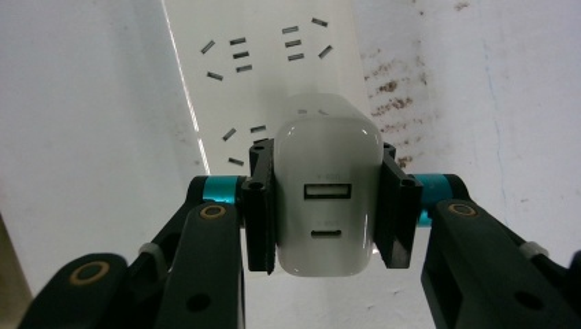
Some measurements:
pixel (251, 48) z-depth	14 centimetres
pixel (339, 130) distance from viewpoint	9 centimetres
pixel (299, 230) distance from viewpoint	9 centimetres
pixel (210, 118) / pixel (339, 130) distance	8 centimetres
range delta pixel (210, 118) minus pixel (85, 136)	-3 centimetres
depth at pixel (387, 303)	19 centimetres
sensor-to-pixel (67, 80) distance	16 centimetres
